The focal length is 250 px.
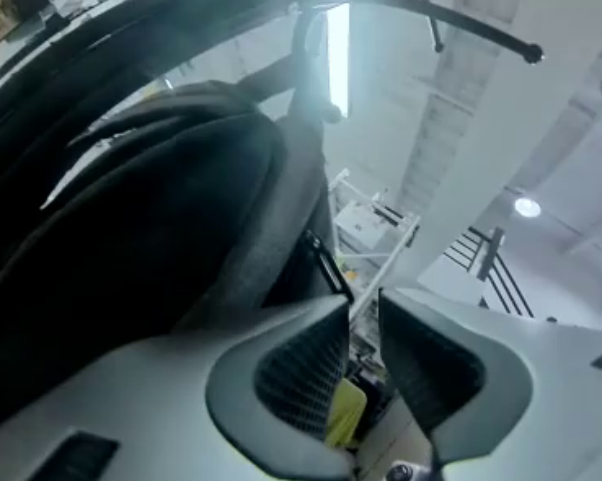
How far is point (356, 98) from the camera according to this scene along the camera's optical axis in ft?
7.15

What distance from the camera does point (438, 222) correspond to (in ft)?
7.04

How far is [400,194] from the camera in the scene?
298.7 centimetres

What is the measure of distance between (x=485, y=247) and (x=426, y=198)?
6.574 feet

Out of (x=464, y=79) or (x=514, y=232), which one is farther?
(x=514, y=232)

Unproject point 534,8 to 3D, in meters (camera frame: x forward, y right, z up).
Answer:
(0.427, 0.956, 0.944)

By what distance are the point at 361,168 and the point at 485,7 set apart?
2.43m

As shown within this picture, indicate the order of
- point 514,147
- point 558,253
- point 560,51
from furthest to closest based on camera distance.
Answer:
point 558,253
point 514,147
point 560,51

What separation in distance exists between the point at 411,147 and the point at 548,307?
376.9cm

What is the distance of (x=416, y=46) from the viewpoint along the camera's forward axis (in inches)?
50.48

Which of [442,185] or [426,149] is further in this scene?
[426,149]

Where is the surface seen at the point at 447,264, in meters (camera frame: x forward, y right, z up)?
(3.462, 2.238, -0.480)

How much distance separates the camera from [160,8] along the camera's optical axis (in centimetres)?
9.9

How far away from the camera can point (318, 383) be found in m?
0.10

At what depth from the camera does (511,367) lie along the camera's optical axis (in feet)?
0.14

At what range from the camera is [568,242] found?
2938 mm

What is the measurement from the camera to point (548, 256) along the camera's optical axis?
3.16 m

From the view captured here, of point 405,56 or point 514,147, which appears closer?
point 514,147

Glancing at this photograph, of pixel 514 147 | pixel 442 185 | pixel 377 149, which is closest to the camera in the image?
pixel 514 147

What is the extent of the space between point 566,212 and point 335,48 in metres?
4.34

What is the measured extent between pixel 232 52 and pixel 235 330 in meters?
4.32

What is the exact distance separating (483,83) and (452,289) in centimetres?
304.1

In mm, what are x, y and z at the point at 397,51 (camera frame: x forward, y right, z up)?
(1434, 699, 1461)
